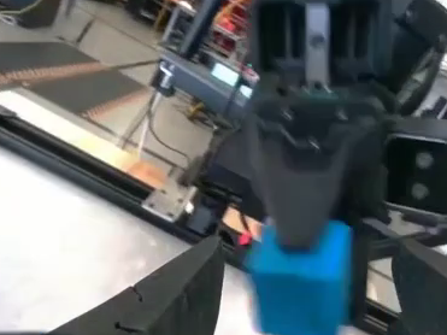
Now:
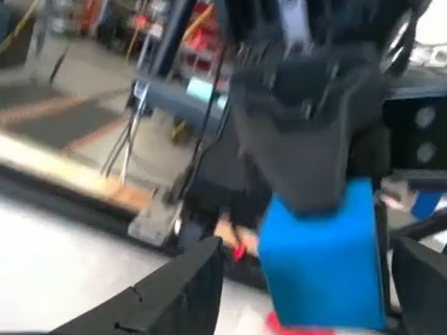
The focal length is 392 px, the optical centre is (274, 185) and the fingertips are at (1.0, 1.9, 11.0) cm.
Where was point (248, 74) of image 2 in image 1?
[268, 102]
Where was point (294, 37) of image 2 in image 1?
[314, 77]
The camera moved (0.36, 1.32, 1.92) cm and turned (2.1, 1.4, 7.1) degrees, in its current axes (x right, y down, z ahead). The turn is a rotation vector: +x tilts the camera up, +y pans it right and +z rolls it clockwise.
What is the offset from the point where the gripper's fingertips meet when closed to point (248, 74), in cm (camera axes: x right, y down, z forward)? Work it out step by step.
Match in image 1: (268, 102)
Lens distortion: small
Without the rotation = (268, 102) rotated by (-2.1, -1.4, -7.1) degrees = (249, 119)
Parallax in y = 119 − 74 = 45 px
Pixels from centre = 119 − 185 = -66 px
Depth = (focal length × move down − pixels from centre × move ahead) / parallax = (392 × 1.32 − (-66) × 1.92) / 45 = (517.44 − (-126.72)) / 45 = 644.16 / 45 = 14.3 cm
Right of the camera = (x − centre x) × depth / focal length = (248 − 274) × 14.3 / 392 = -0.9 cm
Down from the camera = (y − centre y) × depth / focal length = (74 − 185) × 14.3 / 392 = -4.0 cm
Offset = (right, down, depth) − fingertips = (-0.9, -4.0, 14.3) − (1.0, 1.9, 11.0) = (-1.9, -5.9, 3.3) cm
Is that point where the fingertips would close? no
